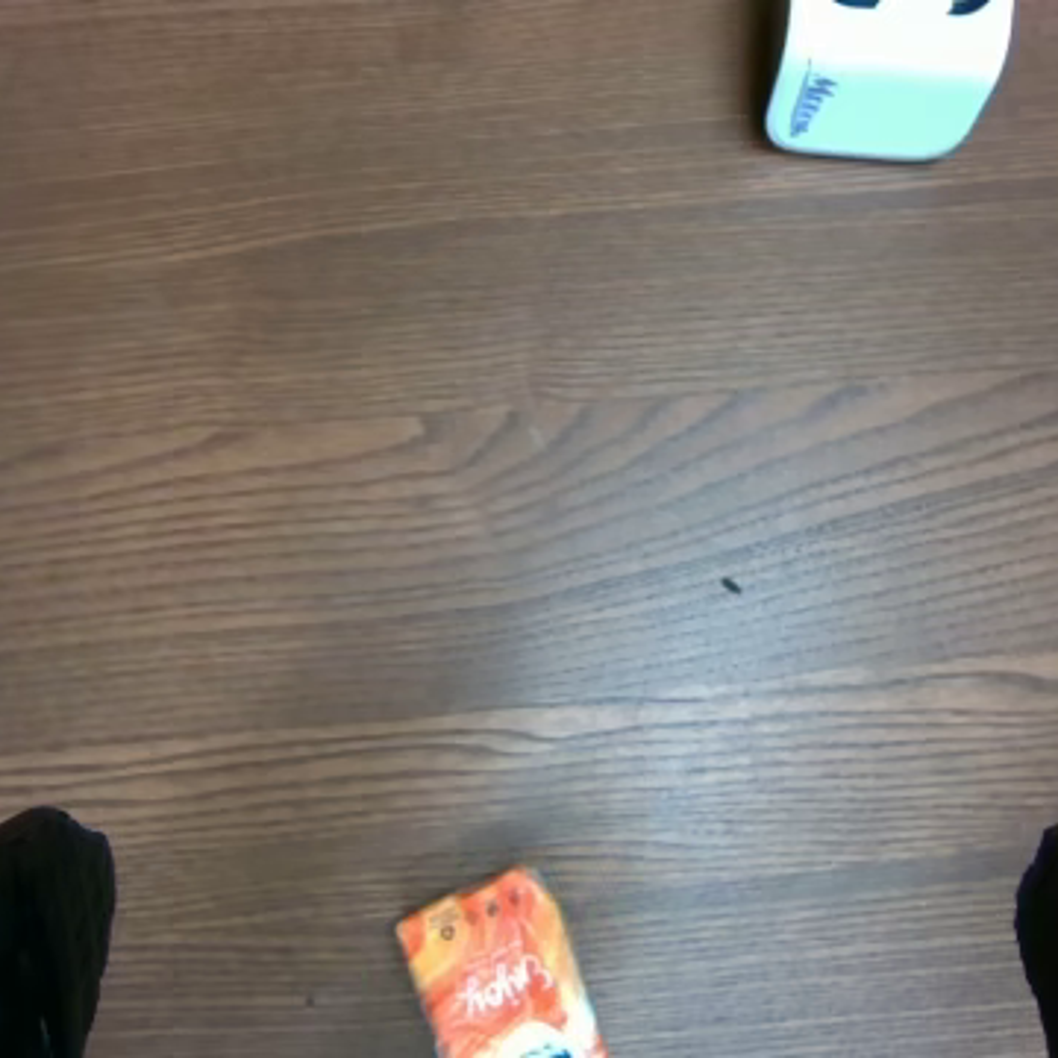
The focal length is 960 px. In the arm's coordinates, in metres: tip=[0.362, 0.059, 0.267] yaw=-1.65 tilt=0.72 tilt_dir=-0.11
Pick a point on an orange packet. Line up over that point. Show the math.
Orange packet: at (486, 941)
Going straight down, the gripper lands at: (528, 810)
Error right in the picture ≈ -0.014 m
Error up in the picture ≈ -0.042 m
Picture right, in the arm's axes = (cos(yaw), sin(yaw)) = (cos(-1.65), sin(-1.65)) = (-0.079, -0.997)
Picture up, in the arm's axes = (-sin(yaw), cos(yaw)) = (0.997, -0.079)
Move = error right × picture right + error up × picture up = -0.014 × (-0.079, -0.997) + (-0.042) × (0.997, -0.079) = (-0.041, 0.017) m
Goal = tip + move = (0.362, 0.059) + (-0.041, 0.017) = (0.321, 0.076) m
Distance to move = √((-0.041)² + 0.017²) = 0.044 m
Lined up to begin with (within 0.02 m)? 0.044 ≥ 0.02, so no
